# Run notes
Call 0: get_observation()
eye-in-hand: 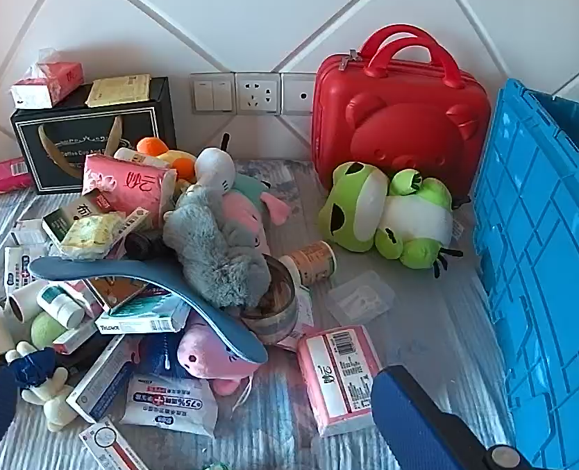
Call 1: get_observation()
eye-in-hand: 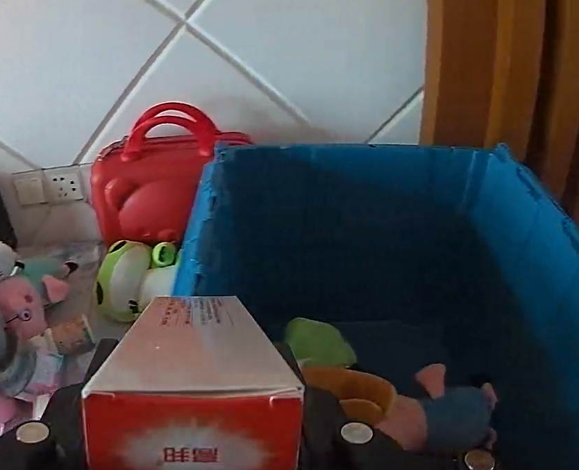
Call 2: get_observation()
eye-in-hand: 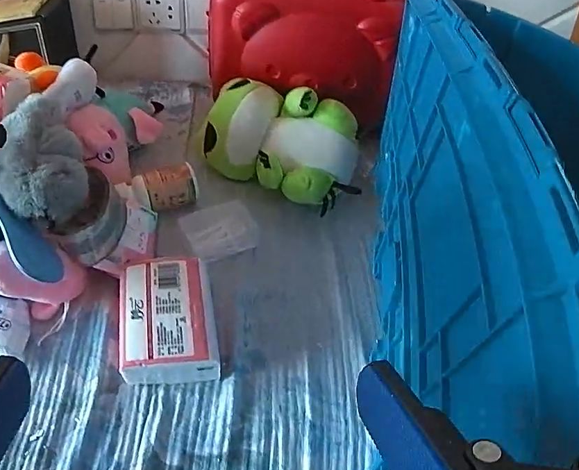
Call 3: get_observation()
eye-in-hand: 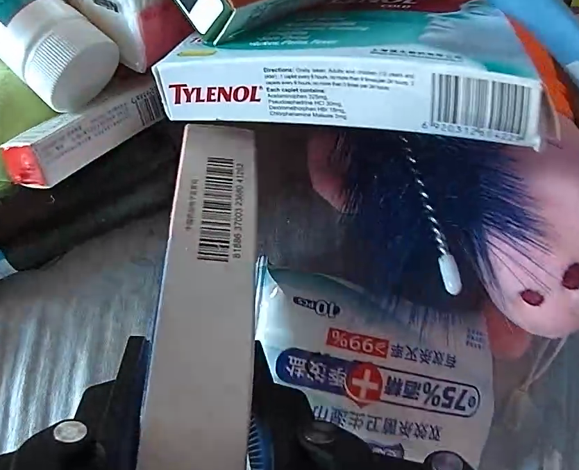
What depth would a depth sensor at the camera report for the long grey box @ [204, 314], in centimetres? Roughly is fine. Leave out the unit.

10

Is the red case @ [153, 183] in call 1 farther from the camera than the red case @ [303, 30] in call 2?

Yes

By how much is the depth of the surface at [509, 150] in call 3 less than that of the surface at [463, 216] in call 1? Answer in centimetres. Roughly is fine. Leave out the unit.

49

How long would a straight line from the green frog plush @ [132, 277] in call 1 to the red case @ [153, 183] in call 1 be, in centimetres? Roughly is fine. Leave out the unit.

16

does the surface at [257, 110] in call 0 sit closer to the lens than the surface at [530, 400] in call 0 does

No

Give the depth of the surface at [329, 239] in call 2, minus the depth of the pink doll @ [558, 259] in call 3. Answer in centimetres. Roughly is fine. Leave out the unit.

43

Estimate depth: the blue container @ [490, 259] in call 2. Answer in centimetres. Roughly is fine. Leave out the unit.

19

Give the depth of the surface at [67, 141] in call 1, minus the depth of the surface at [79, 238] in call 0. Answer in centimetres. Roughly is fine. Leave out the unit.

34

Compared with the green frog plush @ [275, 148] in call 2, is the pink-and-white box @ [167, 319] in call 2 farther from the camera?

No

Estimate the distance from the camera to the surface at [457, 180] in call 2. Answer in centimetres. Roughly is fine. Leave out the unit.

24

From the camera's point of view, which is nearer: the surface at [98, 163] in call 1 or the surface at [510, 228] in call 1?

surface at [510, 228] in call 1

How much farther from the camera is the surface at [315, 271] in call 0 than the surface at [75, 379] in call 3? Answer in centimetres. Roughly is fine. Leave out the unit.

45

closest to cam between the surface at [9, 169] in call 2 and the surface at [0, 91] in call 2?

surface at [9, 169] in call 2

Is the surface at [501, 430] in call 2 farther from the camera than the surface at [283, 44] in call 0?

No

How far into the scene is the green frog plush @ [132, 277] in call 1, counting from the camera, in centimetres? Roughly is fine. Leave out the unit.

65

